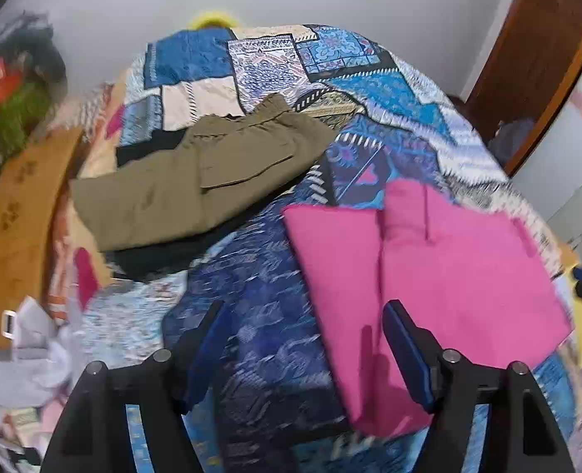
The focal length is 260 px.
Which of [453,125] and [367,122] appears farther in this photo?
[453,125]

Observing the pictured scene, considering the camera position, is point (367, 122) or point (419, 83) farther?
point (419, 83)

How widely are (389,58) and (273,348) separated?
69.1cm

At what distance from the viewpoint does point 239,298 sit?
18.5cm

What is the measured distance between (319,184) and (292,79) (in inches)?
16.27

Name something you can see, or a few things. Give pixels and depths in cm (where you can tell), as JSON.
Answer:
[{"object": "patterned bedspread", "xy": [264, 287], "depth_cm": 18.6}, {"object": "wooden door", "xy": [535, 66]}]

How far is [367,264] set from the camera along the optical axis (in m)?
0.165

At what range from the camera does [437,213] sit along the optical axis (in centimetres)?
18.6

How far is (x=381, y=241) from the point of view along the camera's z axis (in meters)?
0.179

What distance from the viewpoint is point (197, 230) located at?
0.898 feet

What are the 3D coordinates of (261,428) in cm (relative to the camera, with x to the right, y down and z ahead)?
(-2.0, 11.7, 12.4)

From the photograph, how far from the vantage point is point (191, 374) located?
67 millimetres

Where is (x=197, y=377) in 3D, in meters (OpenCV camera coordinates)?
(-0.031, 0.046, 0.071)

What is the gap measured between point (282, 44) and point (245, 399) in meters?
0.709

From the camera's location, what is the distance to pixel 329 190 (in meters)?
0.245

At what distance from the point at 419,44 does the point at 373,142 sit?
1.818 meters

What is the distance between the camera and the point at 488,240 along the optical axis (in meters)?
0.183
